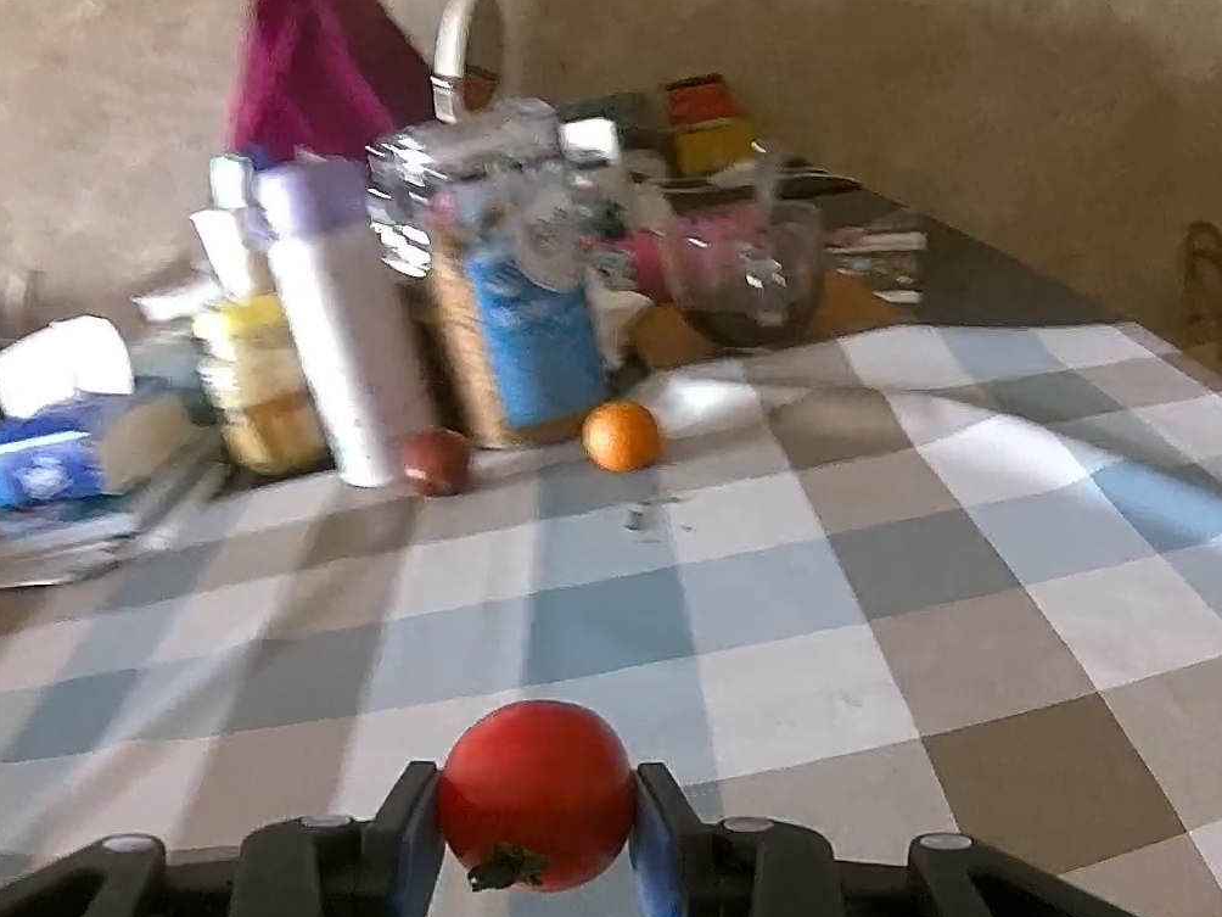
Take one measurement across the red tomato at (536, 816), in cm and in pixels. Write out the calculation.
True size ≈ 2.9 cm
Edges: (536, 702), (536, 889)
Size in pixels = 889 - 702 = 187 px
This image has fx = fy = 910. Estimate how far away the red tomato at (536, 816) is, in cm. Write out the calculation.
Distance from the camera = focal length · true size / size in pixels = 910 · 2.9 / 187 = 14.1 cm
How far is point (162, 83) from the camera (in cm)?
140.4
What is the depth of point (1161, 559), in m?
0.292
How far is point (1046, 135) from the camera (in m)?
1.373
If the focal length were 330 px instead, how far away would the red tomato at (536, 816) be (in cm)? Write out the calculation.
Distance from the camera = focal length · true size / size in pixels = 330 · 2.9 / 187 = 5.1 cm
